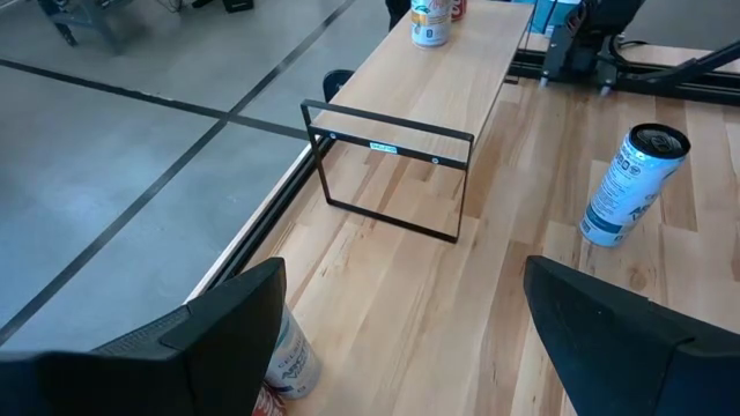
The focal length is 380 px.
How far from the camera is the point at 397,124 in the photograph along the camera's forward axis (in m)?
0.409

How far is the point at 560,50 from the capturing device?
0.683 metres

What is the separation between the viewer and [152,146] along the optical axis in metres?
2.119

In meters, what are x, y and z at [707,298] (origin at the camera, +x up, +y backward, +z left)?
(-0.100, -0.425, -0.384)

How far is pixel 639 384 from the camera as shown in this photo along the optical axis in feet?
0.215

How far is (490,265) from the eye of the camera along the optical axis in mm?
477

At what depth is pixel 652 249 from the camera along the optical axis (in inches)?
18.52

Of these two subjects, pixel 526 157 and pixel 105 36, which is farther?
pixel 105 36

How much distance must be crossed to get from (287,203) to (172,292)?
1183 mm

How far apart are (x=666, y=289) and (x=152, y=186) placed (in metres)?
2.093

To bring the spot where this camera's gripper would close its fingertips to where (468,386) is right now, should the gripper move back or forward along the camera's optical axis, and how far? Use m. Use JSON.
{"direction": "forward", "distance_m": 0.279}

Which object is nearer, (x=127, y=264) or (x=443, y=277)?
(x=443, y=277)

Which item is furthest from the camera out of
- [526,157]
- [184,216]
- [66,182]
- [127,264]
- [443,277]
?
[66,182]

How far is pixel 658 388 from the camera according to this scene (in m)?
0.062

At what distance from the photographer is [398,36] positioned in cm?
57.8

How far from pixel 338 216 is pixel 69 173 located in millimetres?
2191

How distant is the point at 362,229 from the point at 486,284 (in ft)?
0.597

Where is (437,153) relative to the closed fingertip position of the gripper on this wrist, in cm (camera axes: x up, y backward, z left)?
(8.2, -29.3, -6.0)

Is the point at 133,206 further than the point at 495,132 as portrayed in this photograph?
Yes

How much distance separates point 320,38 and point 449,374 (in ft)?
9.372

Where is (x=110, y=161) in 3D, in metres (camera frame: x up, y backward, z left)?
(0.280, -2.064, 1.462)

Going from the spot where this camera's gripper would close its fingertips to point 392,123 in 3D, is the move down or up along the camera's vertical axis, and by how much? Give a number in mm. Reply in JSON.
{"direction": "up", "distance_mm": 116}

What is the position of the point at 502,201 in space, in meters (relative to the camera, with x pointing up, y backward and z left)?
(0.014, -0.542, -0.188)

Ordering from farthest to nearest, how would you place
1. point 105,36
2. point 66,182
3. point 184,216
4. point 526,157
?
point 105,36, point 66,182, point 184,216, point 526,157

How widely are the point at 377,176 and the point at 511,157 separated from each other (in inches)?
8.53

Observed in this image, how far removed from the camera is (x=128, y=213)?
5.890 ft

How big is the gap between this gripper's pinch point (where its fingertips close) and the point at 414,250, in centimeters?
39.7
